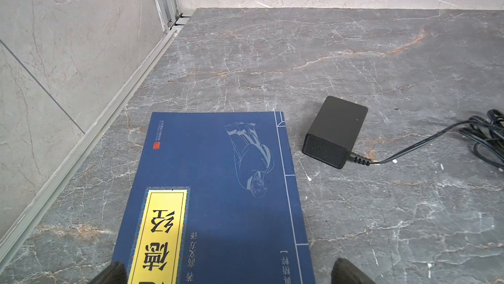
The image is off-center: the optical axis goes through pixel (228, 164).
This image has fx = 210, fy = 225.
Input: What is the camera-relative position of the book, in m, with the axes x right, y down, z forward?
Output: -0.004, 0.034, 0.155
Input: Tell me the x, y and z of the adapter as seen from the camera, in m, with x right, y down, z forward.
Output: 0.084, -0.019, 0.165
